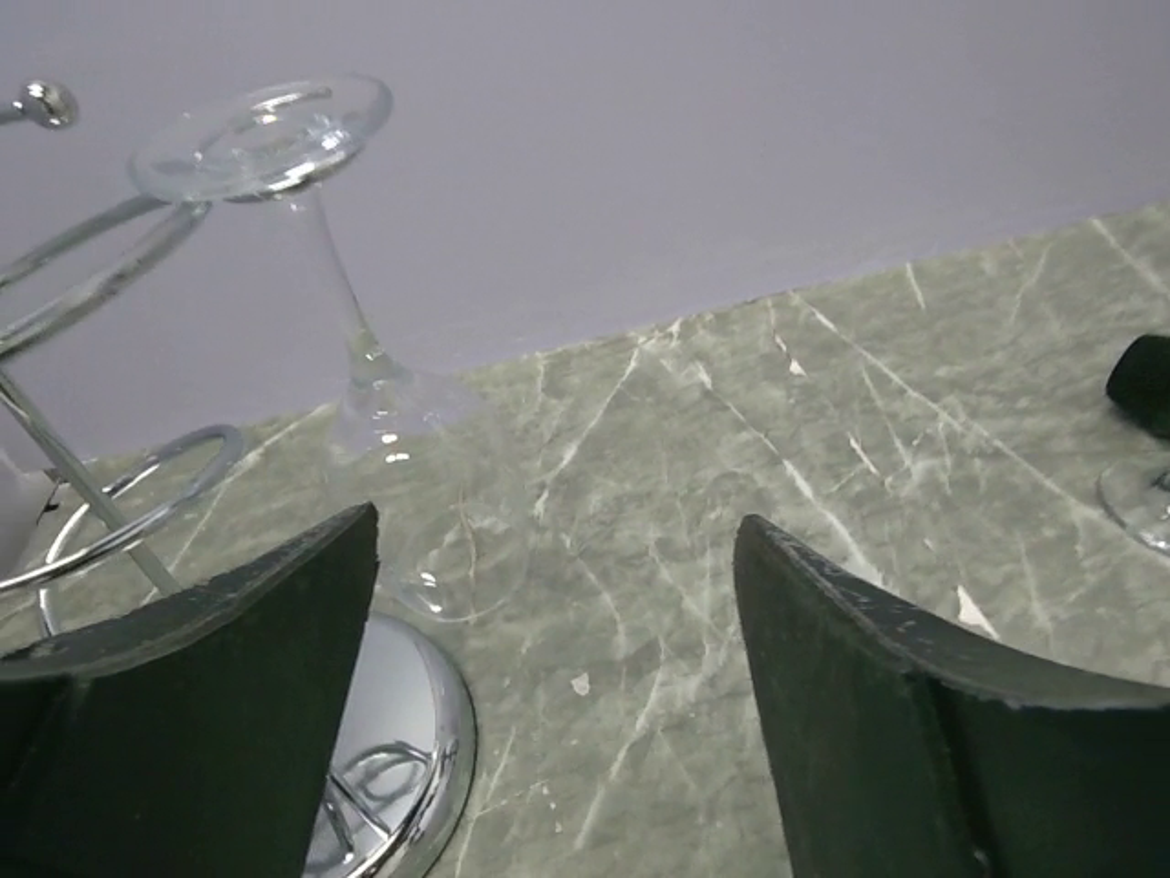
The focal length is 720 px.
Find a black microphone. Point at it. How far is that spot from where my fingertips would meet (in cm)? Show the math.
Where the fingertips would meet: at (554, 528), depth ≈ 14.9 cm
Black microphone: at (1139, 379), depth ≈ 36.6 cm
Forward = object depth − fingertip depth = 36.6 − 14.9 = 21.7 cm
Right of the fingertips ≈ 29.4 cm
Down from the fingertips ≈ -5.1 cm
Distance = √(forward² + right² + down²) = √(21.7² + 29.4² + (-5.1)²) = 36.9 cm
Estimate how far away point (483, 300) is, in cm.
50.4
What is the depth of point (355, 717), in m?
0.33
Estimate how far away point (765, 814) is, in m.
0.27
